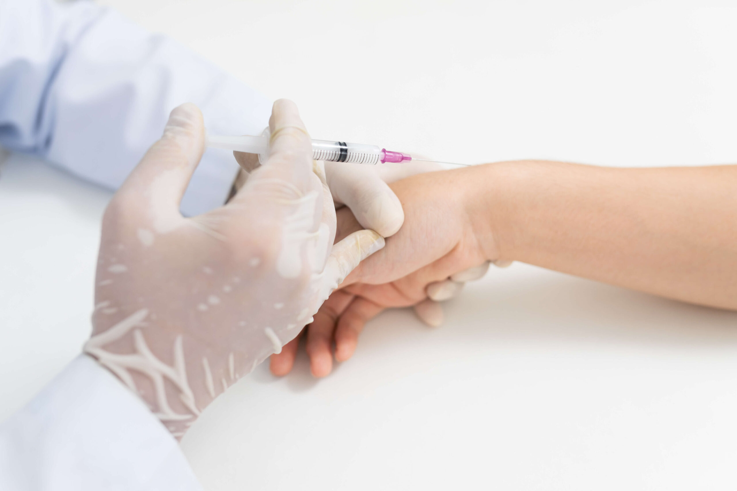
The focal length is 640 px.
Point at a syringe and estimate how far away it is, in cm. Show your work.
Location: (317, 149)
Opposite edges: (207, 140), (466, 164)
Span in the image = sqrt((466 - 207)^2 + (164 - 140)^2) = 260 px
Actual span ≈ 14.1 cm
Depth = focal length * actual span / span in the image = 640 * 14.1 / 260 = 34.7 cm
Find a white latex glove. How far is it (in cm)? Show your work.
Location: (214, 268)
Opposite edges: (125, 383), (308, 135)
Span in the image = sqrt((308 - 125)^2 + (383 - 135)^2) = 308 px
Actual span ≈ 13.3 cm
Depth = focal length * actual span / span in the image = 640 * 13.3 / 308 = 27.6 cm
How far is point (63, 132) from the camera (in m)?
0.443
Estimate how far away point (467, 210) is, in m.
0.426
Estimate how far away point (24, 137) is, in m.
0.443
